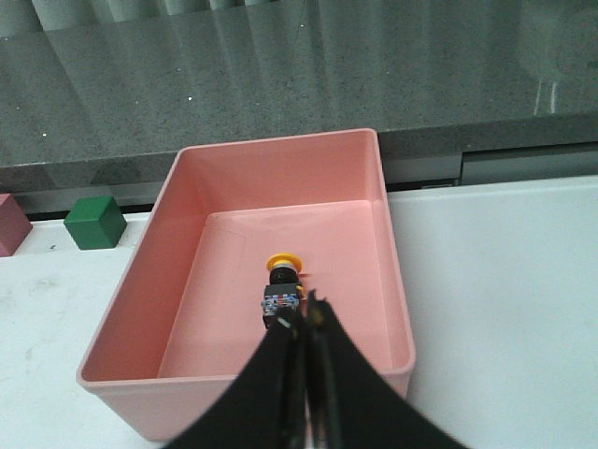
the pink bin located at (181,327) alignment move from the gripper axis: 4.9 in left and 8.2 in down
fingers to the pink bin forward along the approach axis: 12.2 in
